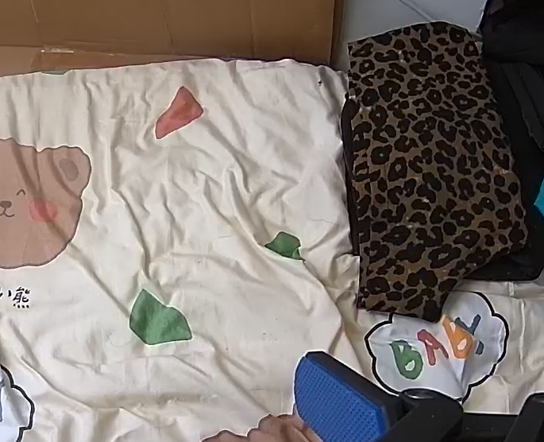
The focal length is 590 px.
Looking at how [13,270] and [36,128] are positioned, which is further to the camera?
[36,128]

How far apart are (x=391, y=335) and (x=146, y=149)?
15.50 inches

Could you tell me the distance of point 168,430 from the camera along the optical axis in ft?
1.94

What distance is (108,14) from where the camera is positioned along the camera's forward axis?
82.6 centimetres

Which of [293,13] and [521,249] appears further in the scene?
[293,13]

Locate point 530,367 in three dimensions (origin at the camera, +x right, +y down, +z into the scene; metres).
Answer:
(0.311, 0.166, 0.635)

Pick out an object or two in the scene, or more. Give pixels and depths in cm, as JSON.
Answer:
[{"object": "folded leopard-print garment", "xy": [431, 164], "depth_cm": 68.5}]

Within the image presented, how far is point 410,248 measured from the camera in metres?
0.67

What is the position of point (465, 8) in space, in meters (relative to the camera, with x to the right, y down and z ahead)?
(0.290, -0.296, 0.781)

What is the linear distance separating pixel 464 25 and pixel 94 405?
0.71m

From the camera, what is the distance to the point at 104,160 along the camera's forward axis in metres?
0.76

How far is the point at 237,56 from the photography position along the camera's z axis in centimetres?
86.3

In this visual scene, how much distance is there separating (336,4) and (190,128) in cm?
26.5

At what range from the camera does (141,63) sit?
0.87 meters

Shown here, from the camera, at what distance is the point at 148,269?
0.68m

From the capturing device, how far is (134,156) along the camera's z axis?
76.2 cm

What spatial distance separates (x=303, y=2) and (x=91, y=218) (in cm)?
40.0

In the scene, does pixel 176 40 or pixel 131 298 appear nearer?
pixel 131 298
